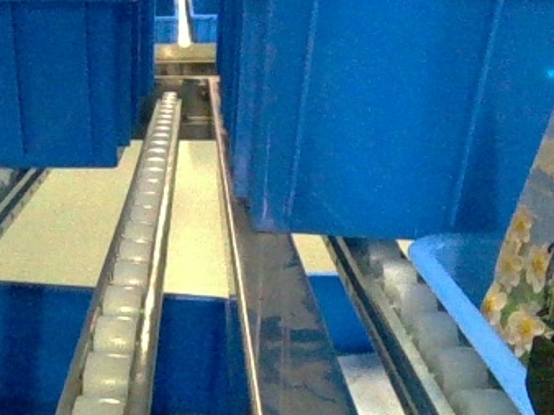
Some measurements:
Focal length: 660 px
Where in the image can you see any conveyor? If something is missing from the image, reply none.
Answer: x=113, y=366
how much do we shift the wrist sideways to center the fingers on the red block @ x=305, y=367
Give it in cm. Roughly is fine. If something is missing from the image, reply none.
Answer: none
